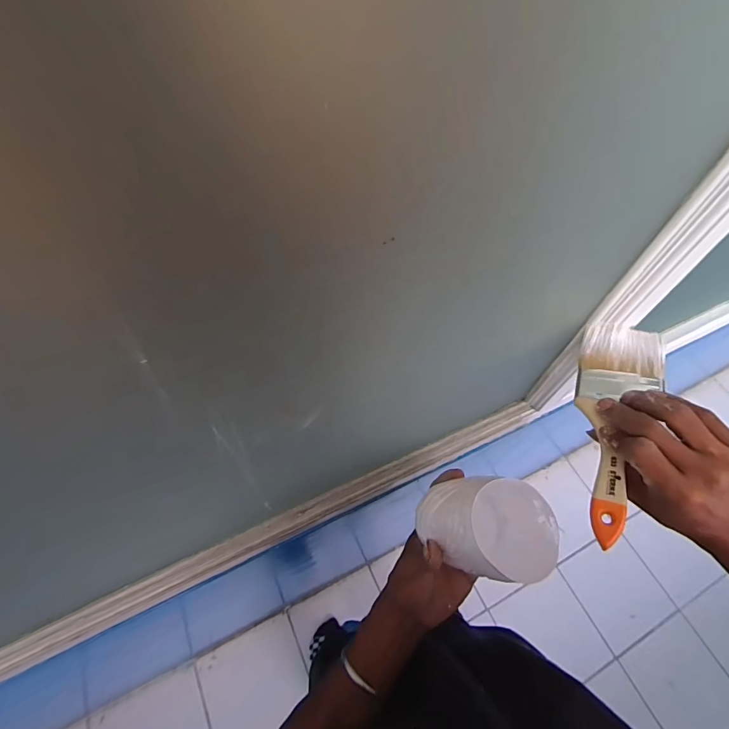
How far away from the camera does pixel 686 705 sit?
135.2 cm

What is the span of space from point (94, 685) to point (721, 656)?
2.09 meters

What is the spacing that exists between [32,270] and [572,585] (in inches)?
69.98

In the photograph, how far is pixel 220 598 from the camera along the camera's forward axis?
1.34 metres

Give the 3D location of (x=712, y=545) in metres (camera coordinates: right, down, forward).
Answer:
(0.297, 0.154, 0.344)

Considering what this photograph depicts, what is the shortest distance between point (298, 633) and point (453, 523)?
4.475ft

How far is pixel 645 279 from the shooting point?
0.34 metres

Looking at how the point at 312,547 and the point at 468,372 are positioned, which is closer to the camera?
the point at 468,372

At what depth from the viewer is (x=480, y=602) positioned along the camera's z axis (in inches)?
56.85

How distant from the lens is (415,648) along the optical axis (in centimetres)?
43.8

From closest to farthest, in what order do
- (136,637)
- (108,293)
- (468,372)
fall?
1. (108,293)
2. (468,372)
3. (136,637)

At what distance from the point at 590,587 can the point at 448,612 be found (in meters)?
1.40

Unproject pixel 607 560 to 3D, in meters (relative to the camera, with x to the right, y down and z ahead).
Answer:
(0.911, 0.735, 1.512)

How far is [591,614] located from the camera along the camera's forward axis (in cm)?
144.0

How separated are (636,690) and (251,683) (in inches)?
51.36

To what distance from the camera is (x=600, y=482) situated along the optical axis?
1.152 feet

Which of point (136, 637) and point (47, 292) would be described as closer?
point (47, 292)

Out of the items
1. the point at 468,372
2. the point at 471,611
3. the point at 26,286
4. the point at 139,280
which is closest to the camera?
the point at 26,286

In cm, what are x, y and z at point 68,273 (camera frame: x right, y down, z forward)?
(-22.5, -6.9, 30.7)

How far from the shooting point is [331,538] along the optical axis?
1.45m

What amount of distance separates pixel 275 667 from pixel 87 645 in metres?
0.59

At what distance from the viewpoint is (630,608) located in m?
1.46

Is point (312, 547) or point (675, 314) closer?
point (675, 314)
